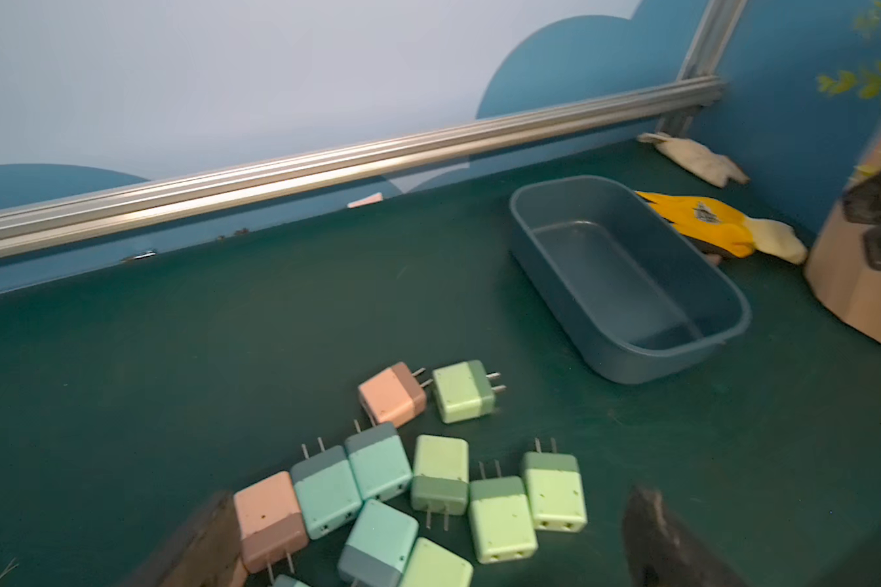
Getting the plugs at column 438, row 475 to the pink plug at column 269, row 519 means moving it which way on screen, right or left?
left

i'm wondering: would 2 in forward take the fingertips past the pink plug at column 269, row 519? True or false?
false

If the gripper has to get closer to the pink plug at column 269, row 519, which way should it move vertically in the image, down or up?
down

